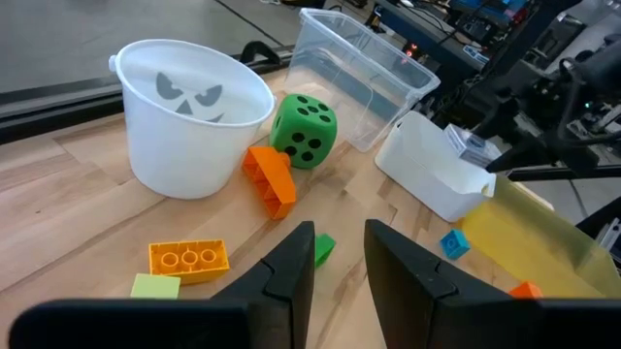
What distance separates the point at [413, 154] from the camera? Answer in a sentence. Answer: The camera is separated from the point at [413, 154] by 62.2 centimeters.
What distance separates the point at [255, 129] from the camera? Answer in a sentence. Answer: The camera is separated from the point at [255, 129] by 31.9 centimeters.
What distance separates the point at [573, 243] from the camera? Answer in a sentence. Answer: The camera is separated from the point at [573, 243] by 62.8 centimeters.
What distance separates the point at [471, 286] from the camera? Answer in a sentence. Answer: The camera is separated from the point at [471, 286] by 6.2 centimeters.
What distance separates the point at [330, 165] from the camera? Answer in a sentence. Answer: The camera is separated from the point at [330, 165] by 50.8 centimeters.
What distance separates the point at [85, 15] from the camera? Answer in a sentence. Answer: The camera is separated from the point at [85, 15] by 222.1 centimeters.
